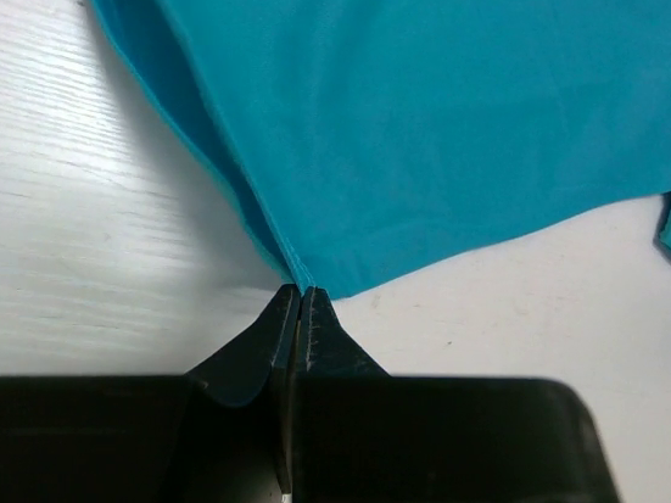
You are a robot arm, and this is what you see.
depth of the surface at (x=564, y=344)
In cm, please. Digits only. 29.7
Which sits in front relative to the camera, the surface at (x=225, y=307) or the surface at (x=65, y=367)? surface at (x=65, y=367)
If I'm looking through this camera, how far away is the surface at (x=537, y=196)? In cm, please. Digits only. 27.9
From where the camera stands, is the surface at (x=426, y=281) or the surface at (x=140, y=24) closer? surface at (x=140, y=24)
Does the surface at (x=464, y=211) lie beyond 20 centimeters of the camera? True or false? true
